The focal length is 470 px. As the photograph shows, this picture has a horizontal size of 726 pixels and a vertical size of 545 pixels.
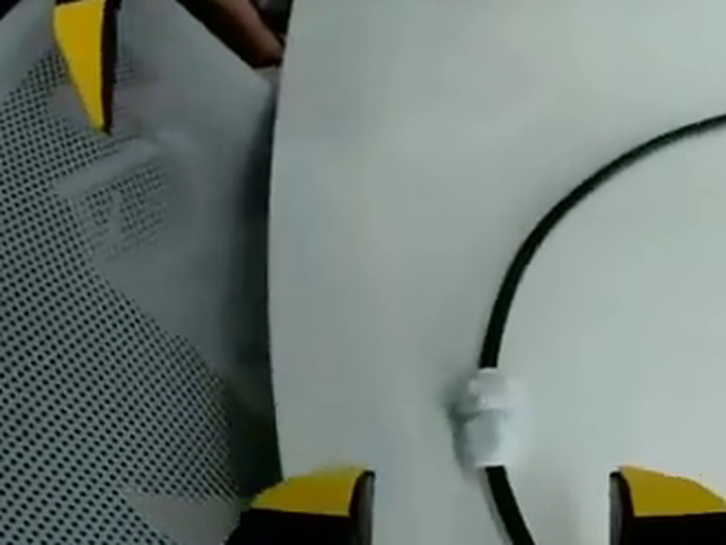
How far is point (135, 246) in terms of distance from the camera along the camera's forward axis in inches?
7.93

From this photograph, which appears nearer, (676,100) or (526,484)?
(526,484)

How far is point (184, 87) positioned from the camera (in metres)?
0.245

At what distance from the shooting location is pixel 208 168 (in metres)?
0.247

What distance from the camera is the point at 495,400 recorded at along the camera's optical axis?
0.478 ft

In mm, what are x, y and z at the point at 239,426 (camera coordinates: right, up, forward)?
(-57, -67, 195)

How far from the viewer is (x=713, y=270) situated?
0.155m

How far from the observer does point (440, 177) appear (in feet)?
0.719

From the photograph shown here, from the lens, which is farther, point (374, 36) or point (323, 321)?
point (374, 36)

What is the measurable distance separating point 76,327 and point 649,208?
254 mm

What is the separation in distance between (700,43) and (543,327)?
0.242 m

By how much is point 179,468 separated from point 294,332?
8.0cm

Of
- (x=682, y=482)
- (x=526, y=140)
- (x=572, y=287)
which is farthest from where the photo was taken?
(x=526, y=140)

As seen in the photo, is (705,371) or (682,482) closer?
(682,482)

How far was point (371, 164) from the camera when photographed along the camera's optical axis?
23.6 cm

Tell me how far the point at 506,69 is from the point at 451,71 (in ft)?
0.110

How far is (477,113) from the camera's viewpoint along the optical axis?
0.236m

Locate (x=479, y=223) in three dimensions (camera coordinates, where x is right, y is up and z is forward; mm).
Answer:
(51, 21, 200)

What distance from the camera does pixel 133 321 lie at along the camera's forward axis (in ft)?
0.622

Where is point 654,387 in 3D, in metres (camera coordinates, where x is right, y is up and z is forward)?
(0.103, -0.044, 0.142)

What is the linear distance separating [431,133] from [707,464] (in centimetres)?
20.2

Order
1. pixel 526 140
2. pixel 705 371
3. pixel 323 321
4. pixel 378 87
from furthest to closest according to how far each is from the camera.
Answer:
pixel 378 87 → pixel 526 140 → pixel 323 321 → pixel 705 371

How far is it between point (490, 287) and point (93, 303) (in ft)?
0.554
